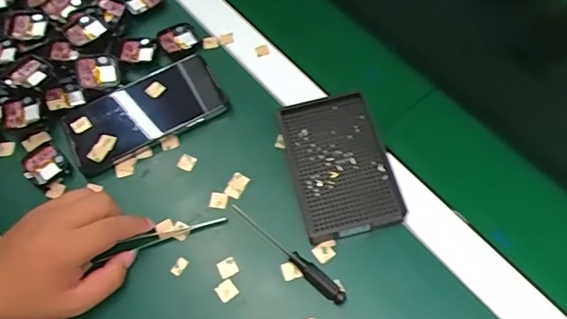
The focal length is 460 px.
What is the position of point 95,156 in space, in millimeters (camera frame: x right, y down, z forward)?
(-187, -3, 460)

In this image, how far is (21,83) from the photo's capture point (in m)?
0.483

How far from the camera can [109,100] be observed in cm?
47.9

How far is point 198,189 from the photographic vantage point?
0.473m

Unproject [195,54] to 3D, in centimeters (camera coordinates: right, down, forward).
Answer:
(-9.8, -11.6, 51.0)

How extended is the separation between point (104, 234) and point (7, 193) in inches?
6.56

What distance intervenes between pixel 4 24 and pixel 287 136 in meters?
0.389

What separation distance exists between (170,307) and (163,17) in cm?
32.6

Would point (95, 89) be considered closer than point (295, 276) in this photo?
No

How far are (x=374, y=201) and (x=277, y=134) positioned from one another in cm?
11.9

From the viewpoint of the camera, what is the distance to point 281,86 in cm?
55.9

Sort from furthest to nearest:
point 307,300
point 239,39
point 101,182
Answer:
1. point 239,39
2. point 101,182
3. point 307,300

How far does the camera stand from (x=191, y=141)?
0.478m

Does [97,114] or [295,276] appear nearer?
[295,276]

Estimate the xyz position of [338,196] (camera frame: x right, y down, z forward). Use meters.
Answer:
(0.051, 0.034, 0.426)

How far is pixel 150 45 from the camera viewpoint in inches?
20.52

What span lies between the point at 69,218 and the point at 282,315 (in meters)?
0.196

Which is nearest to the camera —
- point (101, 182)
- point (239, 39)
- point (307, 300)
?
point (307, 300)

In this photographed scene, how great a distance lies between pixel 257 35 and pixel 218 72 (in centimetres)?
5.8

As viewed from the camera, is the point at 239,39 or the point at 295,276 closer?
the point at 295,276

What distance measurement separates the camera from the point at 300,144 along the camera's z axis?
452mm

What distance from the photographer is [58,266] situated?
36.6 centimetres

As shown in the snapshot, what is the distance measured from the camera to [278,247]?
1.370ft
